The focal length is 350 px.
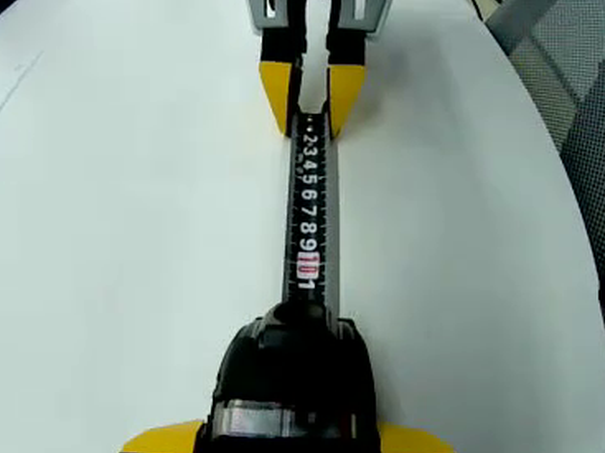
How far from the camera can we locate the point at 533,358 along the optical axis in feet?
0.52

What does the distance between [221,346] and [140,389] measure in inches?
2.05

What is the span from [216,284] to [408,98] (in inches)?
7.70

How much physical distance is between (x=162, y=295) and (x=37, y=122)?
0.871 ft

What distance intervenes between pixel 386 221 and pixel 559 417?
16.5 centimetres

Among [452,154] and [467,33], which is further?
[467,33]

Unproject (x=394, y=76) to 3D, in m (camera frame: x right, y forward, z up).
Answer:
(0.076, 0.263, 0.126)

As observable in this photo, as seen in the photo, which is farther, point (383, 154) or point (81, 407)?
point (383, 154)

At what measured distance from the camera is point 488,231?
0.20 meters

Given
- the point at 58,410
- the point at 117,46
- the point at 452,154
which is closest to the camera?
the point at 58,410

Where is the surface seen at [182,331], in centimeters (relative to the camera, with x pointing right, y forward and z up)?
(-6.5, 17.3, -5.5)

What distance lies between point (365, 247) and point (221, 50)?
230 millimetres

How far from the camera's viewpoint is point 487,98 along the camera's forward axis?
0.826 feet

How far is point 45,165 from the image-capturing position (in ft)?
0.79

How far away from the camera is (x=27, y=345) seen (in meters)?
0.17

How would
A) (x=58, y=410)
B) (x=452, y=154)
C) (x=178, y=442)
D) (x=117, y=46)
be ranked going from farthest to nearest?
1. (x=117, y=46)
2. (x=452, y=154)
3. (x=58, y=410)
4. (x=178, y=442)

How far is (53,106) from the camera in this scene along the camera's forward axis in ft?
0.93

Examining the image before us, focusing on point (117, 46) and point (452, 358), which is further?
point (117, 46)

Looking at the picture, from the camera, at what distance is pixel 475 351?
164 millimetres

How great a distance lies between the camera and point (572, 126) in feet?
0.78

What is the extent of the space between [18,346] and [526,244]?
343 mm

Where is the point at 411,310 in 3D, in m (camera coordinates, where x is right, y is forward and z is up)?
(0.059, 0.177, -0.044)

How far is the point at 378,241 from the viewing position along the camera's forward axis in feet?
0.64
